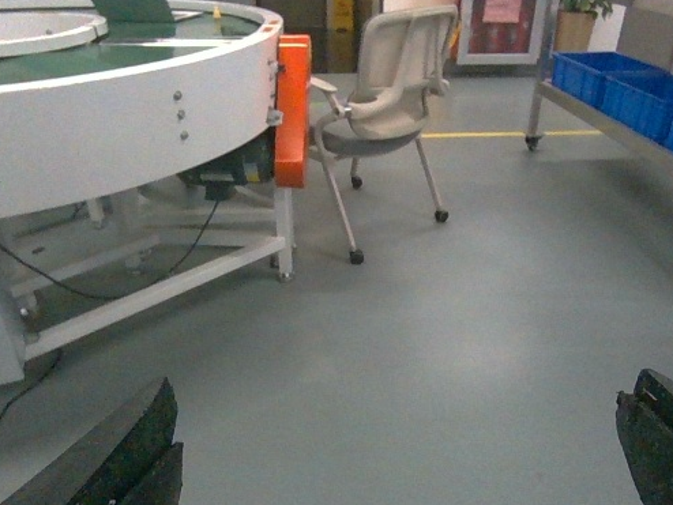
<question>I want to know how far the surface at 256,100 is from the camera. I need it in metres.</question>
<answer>Roughly 1.450 m.</answer>
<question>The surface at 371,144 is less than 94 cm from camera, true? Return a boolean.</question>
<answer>False</answer>
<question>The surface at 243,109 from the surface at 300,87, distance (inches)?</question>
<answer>Somewhere around 9.2 in.</answer>
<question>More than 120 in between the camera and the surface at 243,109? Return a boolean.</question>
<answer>False</answer>
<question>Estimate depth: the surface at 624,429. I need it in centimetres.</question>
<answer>Looks like 10.0 cm.</answer>
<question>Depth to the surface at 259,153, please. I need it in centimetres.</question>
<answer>That's 157.6 cm.</answer>
